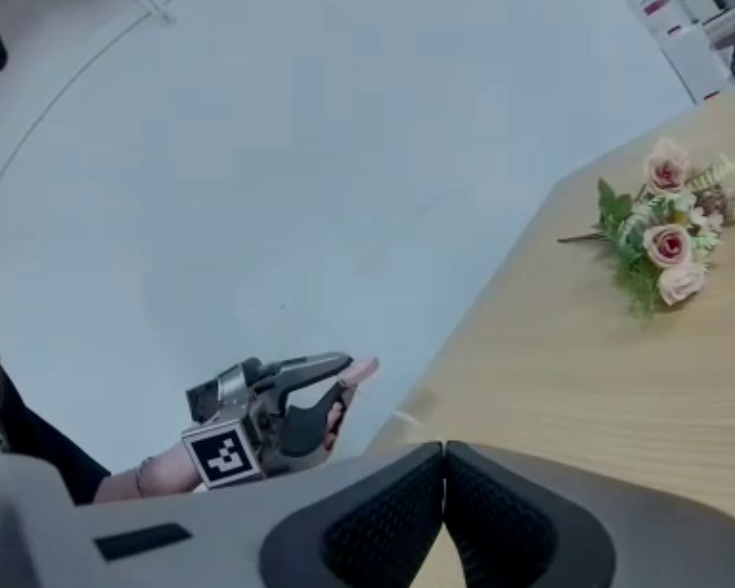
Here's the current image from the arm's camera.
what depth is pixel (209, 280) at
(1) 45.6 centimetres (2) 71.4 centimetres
2
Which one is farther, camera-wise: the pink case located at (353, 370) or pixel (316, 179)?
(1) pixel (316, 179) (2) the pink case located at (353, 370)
1
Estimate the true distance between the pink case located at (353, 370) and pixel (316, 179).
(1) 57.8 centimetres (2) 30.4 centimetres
1
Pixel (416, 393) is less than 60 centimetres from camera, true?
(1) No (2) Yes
2
